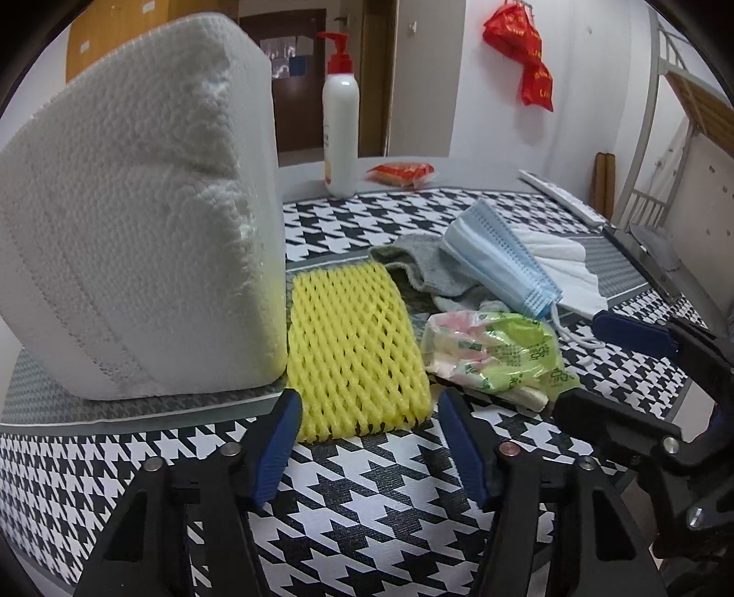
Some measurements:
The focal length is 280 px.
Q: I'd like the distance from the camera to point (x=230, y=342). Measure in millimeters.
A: 109
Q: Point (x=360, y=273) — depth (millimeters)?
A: 186
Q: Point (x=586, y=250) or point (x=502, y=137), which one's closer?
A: point (x=586, y=250)
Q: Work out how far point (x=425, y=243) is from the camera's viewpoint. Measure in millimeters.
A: 201
